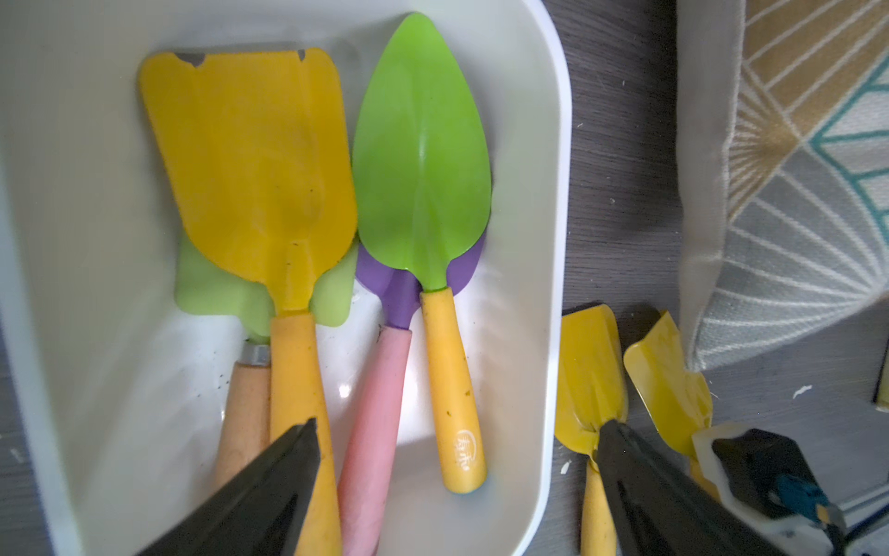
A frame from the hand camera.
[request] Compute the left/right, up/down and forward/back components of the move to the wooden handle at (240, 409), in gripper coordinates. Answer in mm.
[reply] Left by 89 mm, down by 21 mm and forward by 30 mm.
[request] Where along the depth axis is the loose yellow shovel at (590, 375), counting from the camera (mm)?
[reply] About 205 mm.
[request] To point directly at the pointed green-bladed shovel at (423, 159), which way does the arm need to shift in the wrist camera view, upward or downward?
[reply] Up.
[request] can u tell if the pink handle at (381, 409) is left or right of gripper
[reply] Left.
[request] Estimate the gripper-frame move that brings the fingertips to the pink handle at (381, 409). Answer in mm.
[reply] Left by 33 mm, down by 34 mm and forward by 41 mm.
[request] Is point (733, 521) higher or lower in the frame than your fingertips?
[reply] Lower.
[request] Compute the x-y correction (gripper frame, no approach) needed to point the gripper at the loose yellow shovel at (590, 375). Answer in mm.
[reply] Right by 92 mm and down by 63 mm.
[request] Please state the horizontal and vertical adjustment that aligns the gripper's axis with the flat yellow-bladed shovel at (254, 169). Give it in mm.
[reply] Left by 79 mm and up by 65 mm.
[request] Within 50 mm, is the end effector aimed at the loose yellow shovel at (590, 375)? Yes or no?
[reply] No.
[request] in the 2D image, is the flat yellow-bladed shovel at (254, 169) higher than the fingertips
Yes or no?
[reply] Yes.
